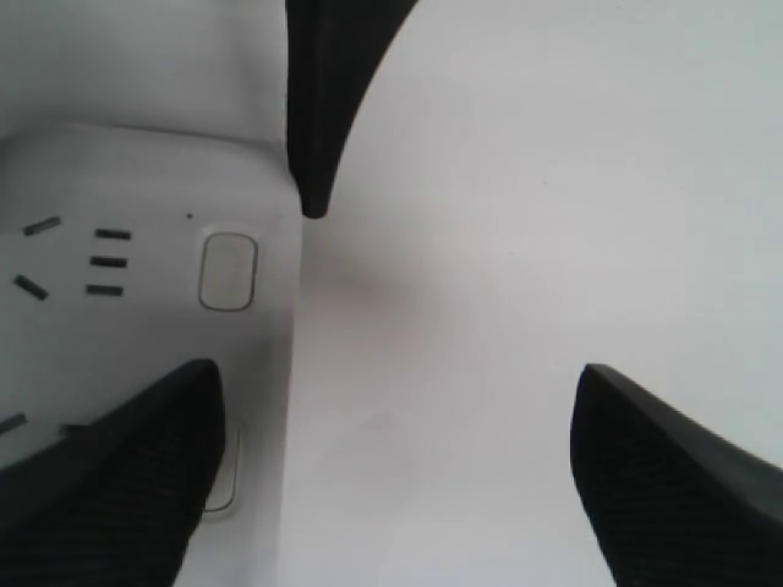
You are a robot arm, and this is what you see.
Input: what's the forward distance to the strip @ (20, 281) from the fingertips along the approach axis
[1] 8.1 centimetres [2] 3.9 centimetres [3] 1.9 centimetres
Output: [3]
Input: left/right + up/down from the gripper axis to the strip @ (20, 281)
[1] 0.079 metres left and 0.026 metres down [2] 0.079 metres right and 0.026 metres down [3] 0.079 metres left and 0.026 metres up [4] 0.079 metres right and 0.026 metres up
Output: [3]
